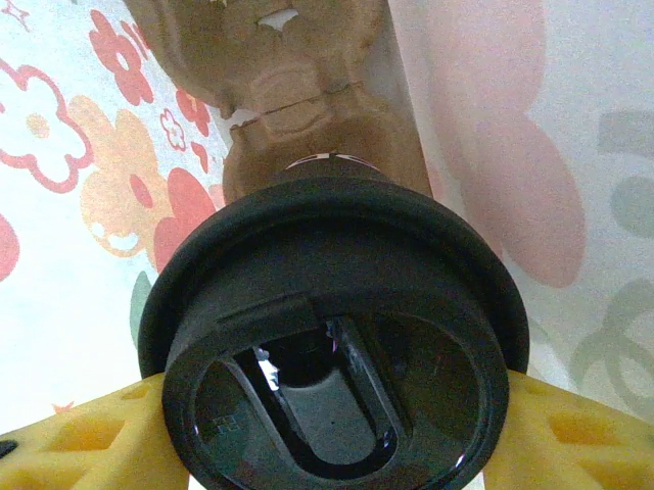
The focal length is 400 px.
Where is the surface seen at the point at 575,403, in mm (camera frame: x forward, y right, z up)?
(74, 46, -30)

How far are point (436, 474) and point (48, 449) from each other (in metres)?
0.075

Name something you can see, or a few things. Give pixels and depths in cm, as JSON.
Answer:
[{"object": "takeout coffee", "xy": [332, 338], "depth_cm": 7.2}]

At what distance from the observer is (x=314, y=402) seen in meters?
0.076

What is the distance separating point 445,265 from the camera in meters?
0.077

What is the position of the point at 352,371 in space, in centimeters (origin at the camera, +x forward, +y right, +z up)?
(7.3, 0.4, -2.3)

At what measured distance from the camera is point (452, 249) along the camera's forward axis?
8.0cm

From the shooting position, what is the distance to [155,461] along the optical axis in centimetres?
7.6

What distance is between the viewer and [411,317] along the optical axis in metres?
0.070

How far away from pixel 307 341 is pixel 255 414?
1.9 centimetres

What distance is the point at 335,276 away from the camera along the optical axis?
6.7cm

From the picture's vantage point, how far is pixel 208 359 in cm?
6.9

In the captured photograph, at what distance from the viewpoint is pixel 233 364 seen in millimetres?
72

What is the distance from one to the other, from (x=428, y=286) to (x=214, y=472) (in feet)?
0.197

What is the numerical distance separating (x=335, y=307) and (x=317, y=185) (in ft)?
0.088
